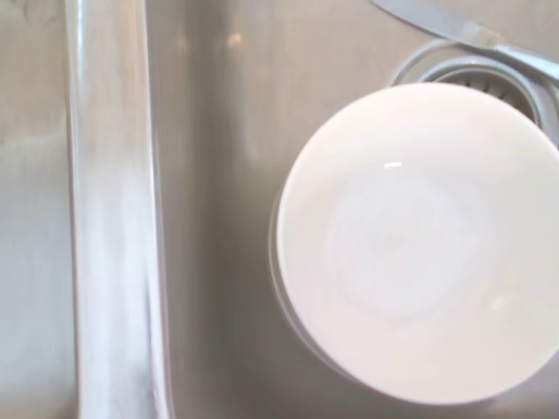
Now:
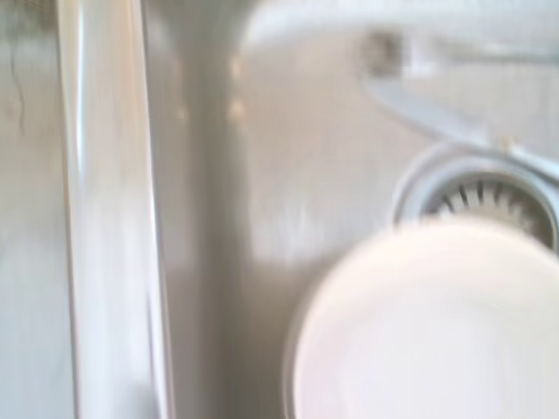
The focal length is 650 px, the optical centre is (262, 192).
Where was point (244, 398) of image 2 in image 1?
[233, 277]
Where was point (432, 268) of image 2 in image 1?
[412, 137]
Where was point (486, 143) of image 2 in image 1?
[474, 42]
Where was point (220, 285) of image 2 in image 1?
[213, 170]
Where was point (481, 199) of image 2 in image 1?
hidden
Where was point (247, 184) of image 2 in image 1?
[241, 76]
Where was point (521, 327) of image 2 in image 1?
[495, 194]
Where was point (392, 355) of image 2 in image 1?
[372, 222]
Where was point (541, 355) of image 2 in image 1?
[513, 220]
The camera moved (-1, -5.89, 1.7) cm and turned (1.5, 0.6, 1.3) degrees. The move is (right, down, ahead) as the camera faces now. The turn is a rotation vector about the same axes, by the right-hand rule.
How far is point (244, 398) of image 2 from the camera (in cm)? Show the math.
Match in image 1: (233, 277)
Lens distortion: small
Corrected for the turn = (233, 277) rotated by (-1.5, -0.6, -1.3) degrees = (228, 295)
Parallax in y = 295 - 398 = -103 px
Pixels from centre = 295 - 192 = 103 px
Depth = (focal length × move down - pixels from centre × move ahead) / parallax = (650 × (-5.89) - 103 × 1.7) / (-103) = (-3828.5 - 175.1) / (-103) = -4003.6 / (-103) = 38.9 cm
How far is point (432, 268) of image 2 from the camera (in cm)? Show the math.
Match in image 1: (412, 137)
Lens distortion: small
Corrected for the turn = (412, 137) rotated by (-1.5, -0.6, -1.3) degrees = (403, 151)
Parallax in y = 151 - 268 = -117 px
Pixels from centre = 151 - 192 = -41 px
Depth = (focal length × move down - pixels from centre × move ahead) / parallax = (650 × (-5.89) - (-41) × 1.7) / (-117) = (-3828.5 - (-69.7)) / (-117) = -3758.8 / (-117) = 32.1 cm
